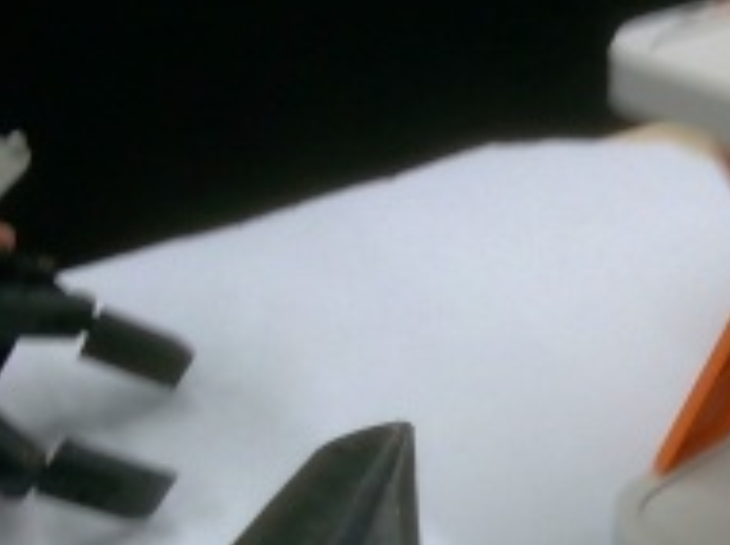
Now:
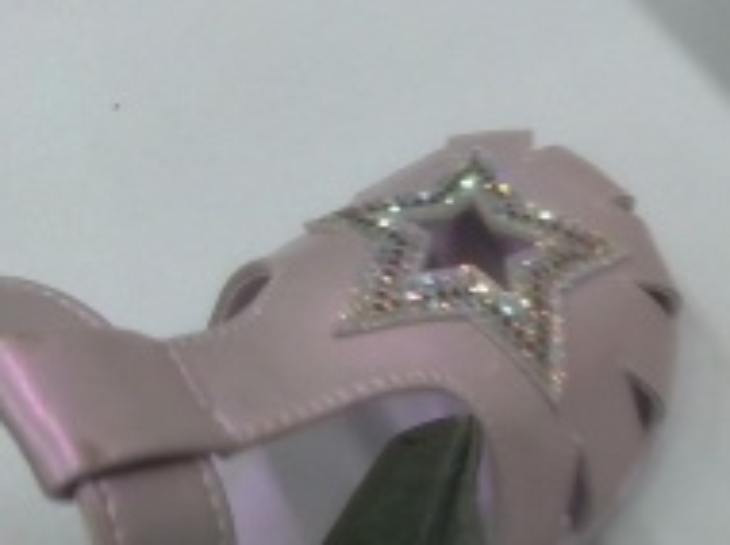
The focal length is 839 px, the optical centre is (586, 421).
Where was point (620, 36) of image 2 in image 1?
out of view
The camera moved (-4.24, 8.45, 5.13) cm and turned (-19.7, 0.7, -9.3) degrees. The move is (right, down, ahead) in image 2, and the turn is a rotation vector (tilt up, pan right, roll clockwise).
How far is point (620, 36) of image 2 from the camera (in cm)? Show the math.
Same point in image 1: out of view, so can't triangulate
Estimated depth ≈ 22.8 cm
